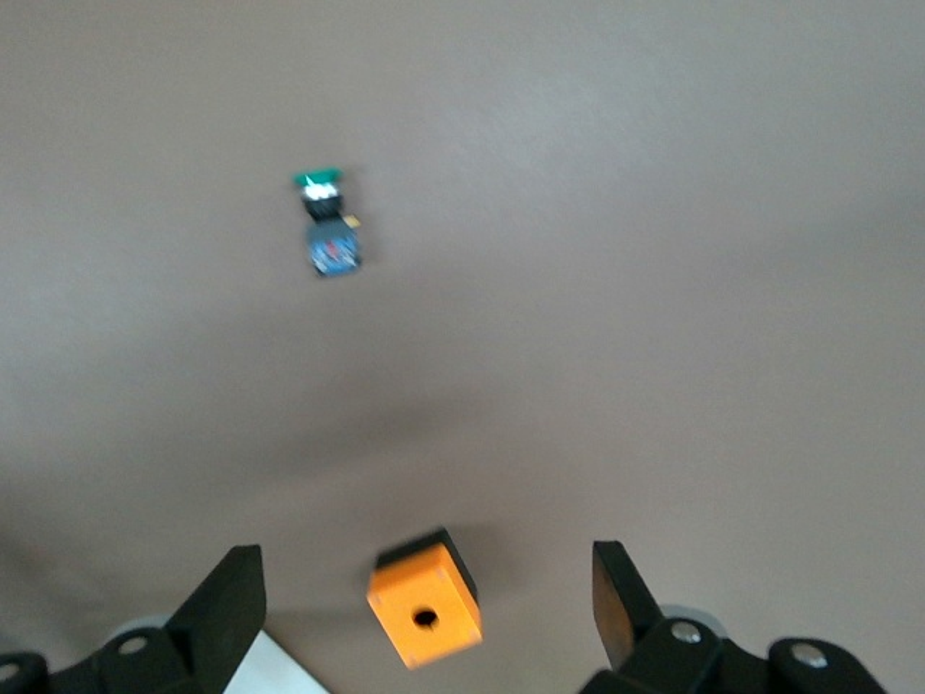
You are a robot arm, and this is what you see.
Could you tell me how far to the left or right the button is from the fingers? 3.5 inches left.
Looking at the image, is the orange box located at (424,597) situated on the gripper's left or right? Left.
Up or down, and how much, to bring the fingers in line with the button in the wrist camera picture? 4.6 inches up.
